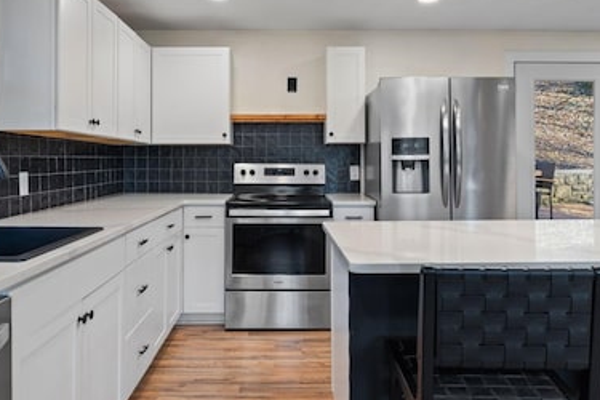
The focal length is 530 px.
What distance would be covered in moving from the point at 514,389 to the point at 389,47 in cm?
355

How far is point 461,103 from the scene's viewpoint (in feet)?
12.3

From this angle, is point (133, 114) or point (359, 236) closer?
point (359, 236)

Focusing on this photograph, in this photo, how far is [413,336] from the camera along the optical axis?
1.81m

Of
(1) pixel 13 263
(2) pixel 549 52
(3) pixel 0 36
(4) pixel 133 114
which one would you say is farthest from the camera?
(2) pixel 549 52

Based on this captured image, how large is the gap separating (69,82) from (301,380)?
1950 mm

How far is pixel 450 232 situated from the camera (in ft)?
7.13

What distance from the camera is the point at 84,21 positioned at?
2.68 m

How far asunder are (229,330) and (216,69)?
6.49ft

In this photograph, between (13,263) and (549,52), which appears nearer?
(13,263)

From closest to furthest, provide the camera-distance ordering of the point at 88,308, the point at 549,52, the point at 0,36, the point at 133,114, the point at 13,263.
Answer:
1. the point at 13,263
2. the point at 88,308
3. the point at 0,36
4. the point at 133,114
5. the point at 549,52

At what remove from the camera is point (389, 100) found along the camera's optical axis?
3739 mm

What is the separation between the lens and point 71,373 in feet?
5.84

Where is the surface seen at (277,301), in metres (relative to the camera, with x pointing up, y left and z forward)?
(-0.71, 0.16, 3.77)

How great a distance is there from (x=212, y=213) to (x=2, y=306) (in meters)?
2.53

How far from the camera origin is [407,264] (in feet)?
5.10

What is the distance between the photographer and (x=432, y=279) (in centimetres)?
132

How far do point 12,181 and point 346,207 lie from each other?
7.01 feet

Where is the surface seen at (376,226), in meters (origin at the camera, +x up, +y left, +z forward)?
(-0.11, -0.33, 2.35)

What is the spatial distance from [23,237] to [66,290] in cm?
61

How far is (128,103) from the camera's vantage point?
353 cm

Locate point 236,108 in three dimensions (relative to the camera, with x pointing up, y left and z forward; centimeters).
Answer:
(78, 55, 450)
